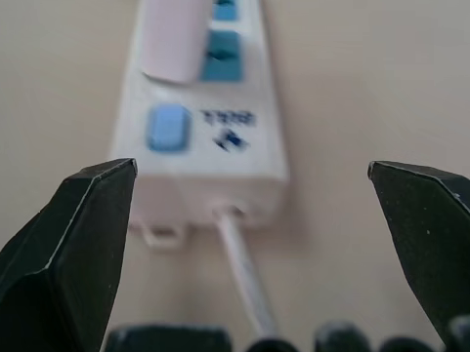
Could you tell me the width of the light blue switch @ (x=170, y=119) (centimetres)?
1.4 centimetres
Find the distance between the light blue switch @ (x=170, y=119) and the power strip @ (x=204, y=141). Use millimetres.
15 millimetres
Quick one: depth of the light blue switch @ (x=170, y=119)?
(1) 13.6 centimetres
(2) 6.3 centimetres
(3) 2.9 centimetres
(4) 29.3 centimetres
(1)
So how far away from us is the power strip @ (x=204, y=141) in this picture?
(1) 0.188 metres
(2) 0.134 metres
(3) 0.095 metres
(2)
